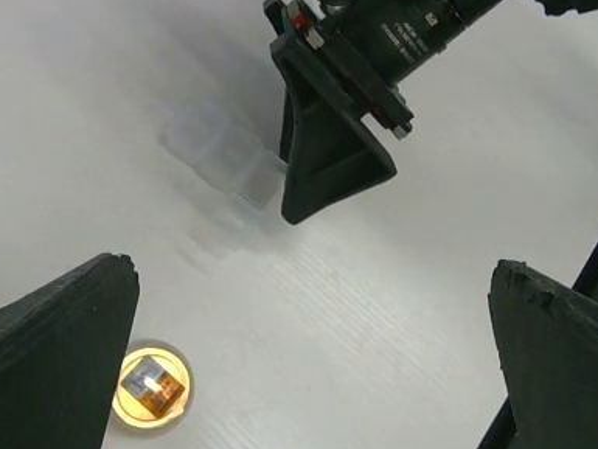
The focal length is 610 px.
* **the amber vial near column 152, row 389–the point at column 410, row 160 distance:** 27cm.
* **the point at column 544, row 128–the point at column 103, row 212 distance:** 37cm.
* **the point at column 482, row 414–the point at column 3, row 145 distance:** 37cm.
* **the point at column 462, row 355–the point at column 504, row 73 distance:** 25cm.
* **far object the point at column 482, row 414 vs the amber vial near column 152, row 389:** The point at column 482, row 414.
